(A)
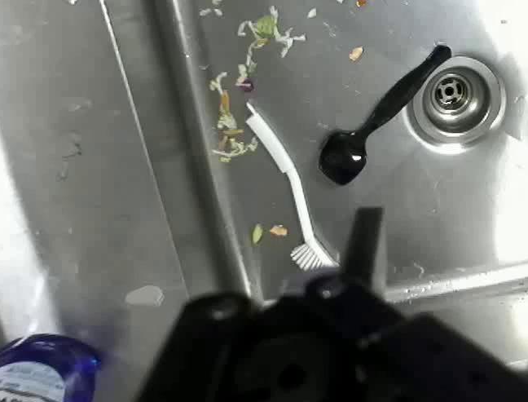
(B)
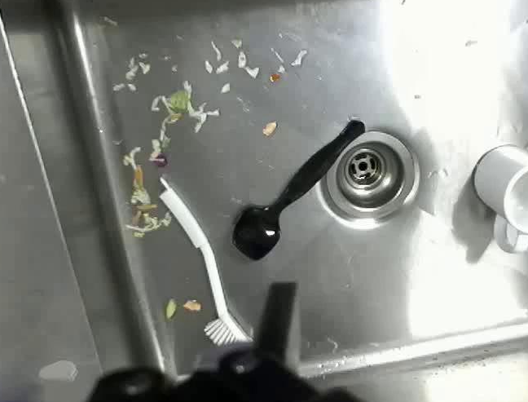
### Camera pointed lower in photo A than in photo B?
Yes.

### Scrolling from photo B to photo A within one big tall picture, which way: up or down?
Down.

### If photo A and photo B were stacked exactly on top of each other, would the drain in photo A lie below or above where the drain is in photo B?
Above.

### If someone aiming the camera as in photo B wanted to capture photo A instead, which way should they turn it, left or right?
Left.

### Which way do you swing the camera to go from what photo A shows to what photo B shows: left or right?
Right.

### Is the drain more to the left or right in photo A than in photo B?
Right.

